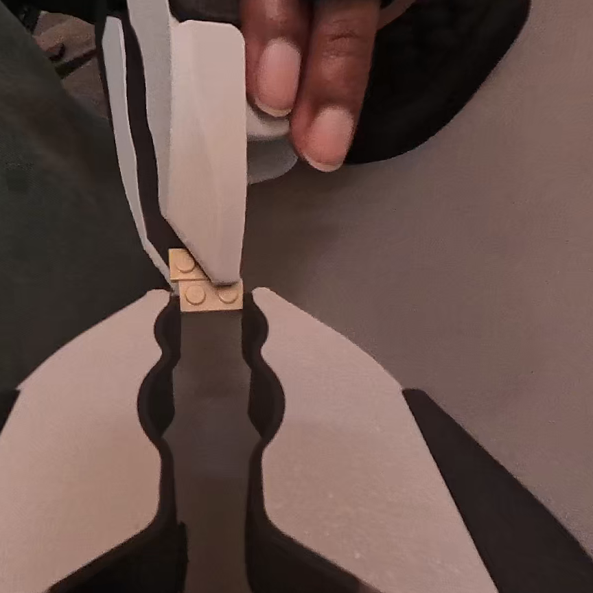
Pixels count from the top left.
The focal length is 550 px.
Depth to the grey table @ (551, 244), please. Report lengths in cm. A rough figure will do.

23 centimetres

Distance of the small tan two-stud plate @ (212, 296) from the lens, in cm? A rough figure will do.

14 centimetres

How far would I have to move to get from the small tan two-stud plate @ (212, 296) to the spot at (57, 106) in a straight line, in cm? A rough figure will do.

22 centimetres

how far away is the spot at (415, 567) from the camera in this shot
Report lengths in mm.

68 millimetres

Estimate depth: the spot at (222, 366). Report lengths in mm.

261 millimetres

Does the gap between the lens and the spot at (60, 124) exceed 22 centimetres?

Yes

